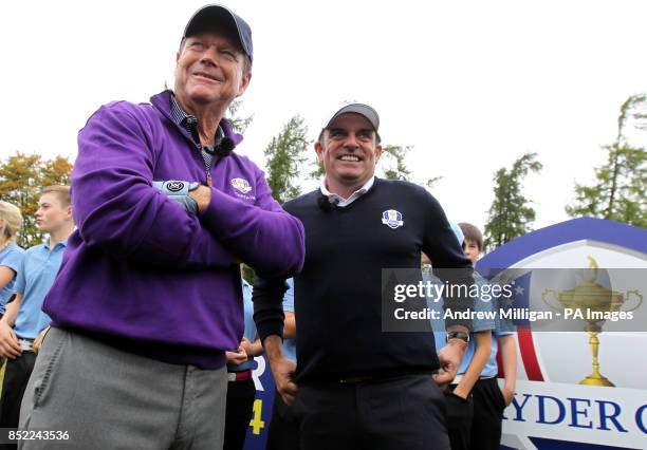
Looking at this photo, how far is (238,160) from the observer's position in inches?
81.0

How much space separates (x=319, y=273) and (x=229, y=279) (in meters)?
0.80

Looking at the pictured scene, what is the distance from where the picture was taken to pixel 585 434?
404cm

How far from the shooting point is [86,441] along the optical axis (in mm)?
1337

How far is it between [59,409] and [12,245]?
167 inches

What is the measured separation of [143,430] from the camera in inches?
55.9

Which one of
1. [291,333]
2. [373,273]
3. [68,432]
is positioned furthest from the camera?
[291,333]

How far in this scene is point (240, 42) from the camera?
1.92 m

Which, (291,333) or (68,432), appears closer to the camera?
(68,432)

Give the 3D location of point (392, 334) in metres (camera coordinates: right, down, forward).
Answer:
(0.33, 0.51, 2.36)

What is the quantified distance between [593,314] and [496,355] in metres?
0.88

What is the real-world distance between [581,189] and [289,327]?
2179 centimetres

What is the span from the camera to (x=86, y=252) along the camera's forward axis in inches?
58.6

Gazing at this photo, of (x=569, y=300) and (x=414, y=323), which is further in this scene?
(x=569, y=300)

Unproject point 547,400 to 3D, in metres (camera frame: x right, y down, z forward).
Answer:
(1.91, 1.50, 4.27)

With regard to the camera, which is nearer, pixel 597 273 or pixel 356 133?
pixel 356 133

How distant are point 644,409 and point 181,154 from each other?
4002 mm

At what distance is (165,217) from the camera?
1.46 m

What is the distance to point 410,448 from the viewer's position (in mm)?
2160

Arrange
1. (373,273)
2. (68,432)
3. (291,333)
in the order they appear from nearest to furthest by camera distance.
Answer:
(68,432) < (373,273) < (291,333)

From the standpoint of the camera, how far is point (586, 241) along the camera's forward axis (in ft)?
14.5

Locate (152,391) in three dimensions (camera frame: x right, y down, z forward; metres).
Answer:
(-0.50, 0.49, 1.46)

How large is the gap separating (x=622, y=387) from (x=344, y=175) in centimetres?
303
